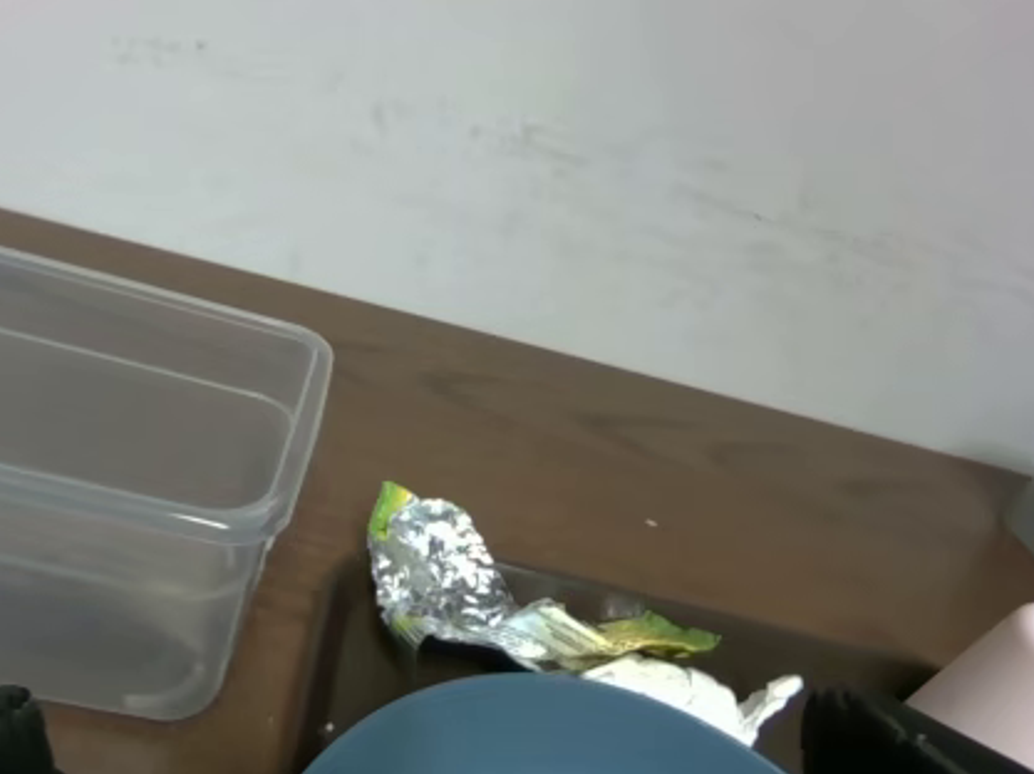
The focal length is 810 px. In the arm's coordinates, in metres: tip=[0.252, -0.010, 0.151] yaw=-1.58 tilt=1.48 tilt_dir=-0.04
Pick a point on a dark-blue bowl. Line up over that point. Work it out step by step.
Dark-blue bowl: at (507, 752)
Going straight down, the gripper lands: below the image
Offset right in the image ≈ 0.066 m
Offset up in the image ≈ 0.104 m
Image right, in the arm's axes = (cos(yaw), sin(yaw)) = (cos(-1.58), sin(-1.58)) = (-0.009, -1.000)
Image up, in the arm's axes = (-sin(yaw), cos(yaw)) = (1.000, -0.009)
Move = offset right · image right + offset up · image up = 0.066 · (-0.009, -1.000) + 0.104 · (1.000, -0.009) = (0.103, -0.067) m
Target = tip + move = (0.252, -0.010) + (0.103, -0.067) = (0.355, -0.077) m
Distance to move = √(0.103² + (-0.067)²) = 0.123 m
Already lined up (within 0.02 m)? 0.123 ≥ 0.02, so no
